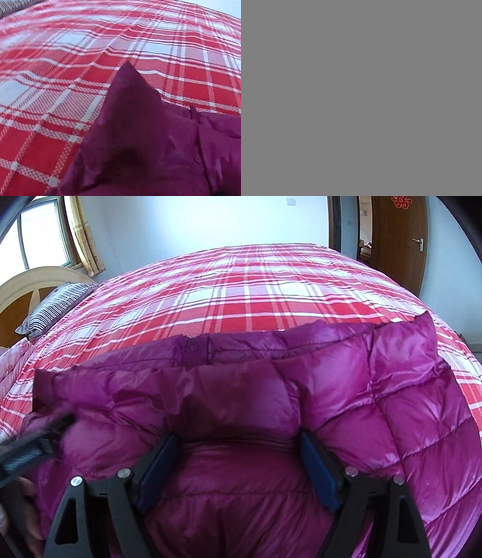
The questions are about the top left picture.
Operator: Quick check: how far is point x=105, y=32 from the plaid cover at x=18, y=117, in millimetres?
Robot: ~238 millimetres
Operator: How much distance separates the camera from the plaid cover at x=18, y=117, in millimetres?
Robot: ~159 millimetres
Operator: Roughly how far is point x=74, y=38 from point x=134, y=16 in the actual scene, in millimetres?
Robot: ~213 millimetres
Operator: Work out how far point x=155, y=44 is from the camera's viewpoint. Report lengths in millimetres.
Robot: ~292 millimetres
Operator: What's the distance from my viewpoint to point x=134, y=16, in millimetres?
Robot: ~452 millimetres
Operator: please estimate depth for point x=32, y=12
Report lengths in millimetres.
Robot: ~635 millimetres
